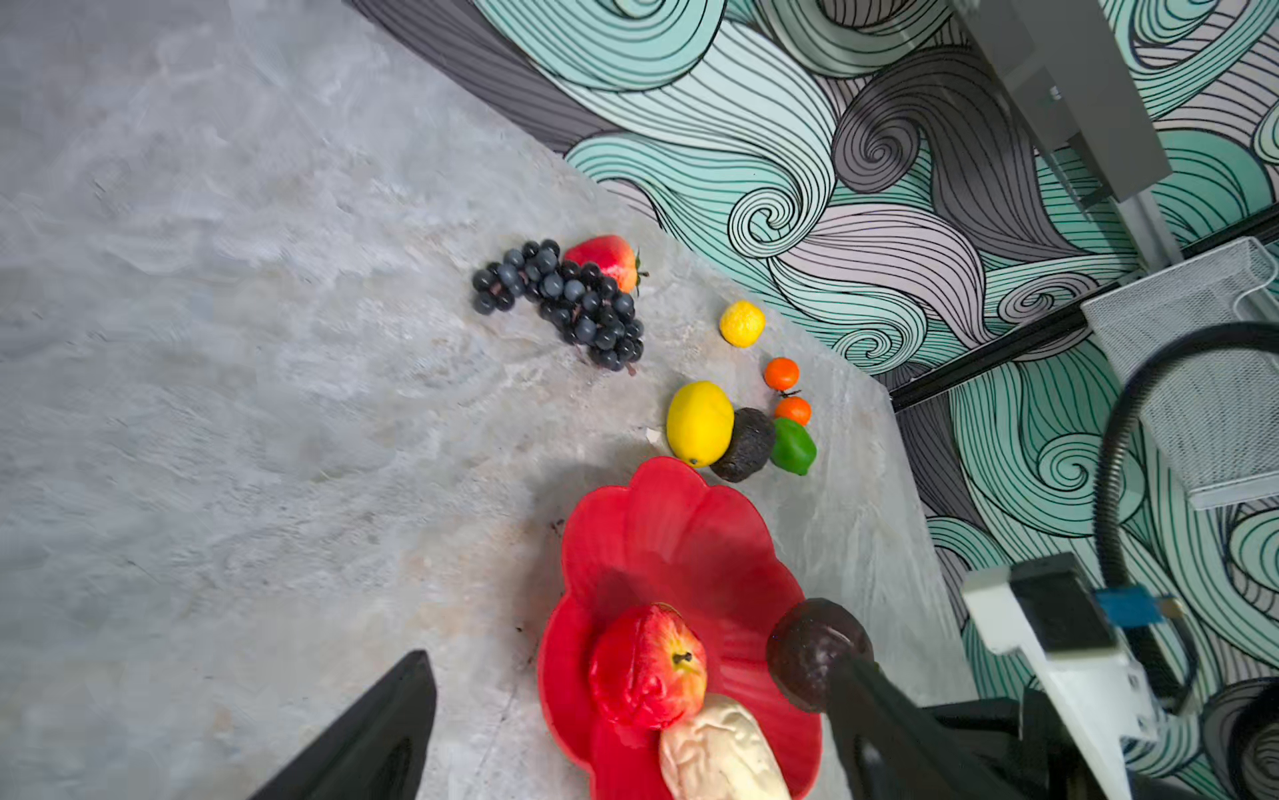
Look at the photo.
<question>A curtain is raised over the photo from its bottom edge. Which of the strawberry located at (615, 245) or the avocado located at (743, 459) gets covered first?</question>
<answer>the avocado</answer>
<question>Using a depth slice that isolates whichever of the avocado and the red apple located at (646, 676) is nearer, would the slice exclude the red apple?</question>
<answer>no</answer>
<question>If this image loads line by line from the bottom up, which of the avocado or the red apple appears on screen first?</question>
<answer>the red apple</answer>
<question>Moving straight from the camera at a steady speed, which of the strawberry located at (615, 245) or the red apple would be reached sooner?</question>
<answer>the red apple</answer>
